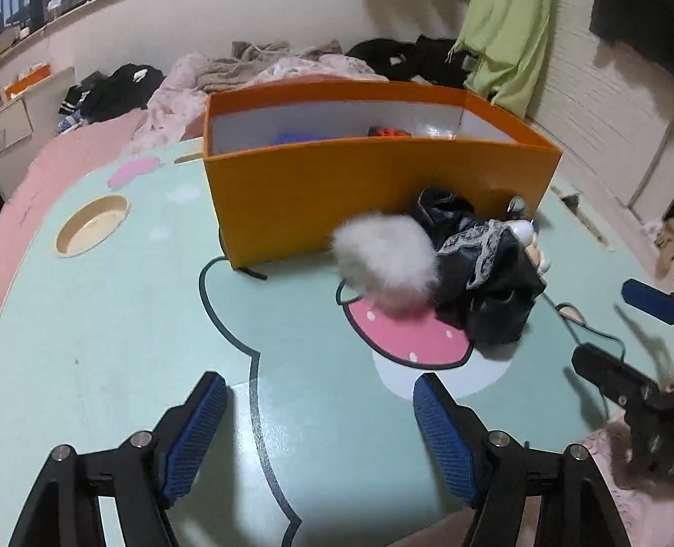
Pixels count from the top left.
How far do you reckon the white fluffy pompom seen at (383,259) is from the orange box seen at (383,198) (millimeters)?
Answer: 37 mm
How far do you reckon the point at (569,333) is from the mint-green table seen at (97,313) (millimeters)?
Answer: 284 mm
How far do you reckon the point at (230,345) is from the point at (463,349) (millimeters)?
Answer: 113 mm
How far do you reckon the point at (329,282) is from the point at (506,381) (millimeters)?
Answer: 107 mm
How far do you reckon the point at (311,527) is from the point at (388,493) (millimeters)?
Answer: 33 mm
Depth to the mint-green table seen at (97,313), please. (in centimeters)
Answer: 13.2 cm
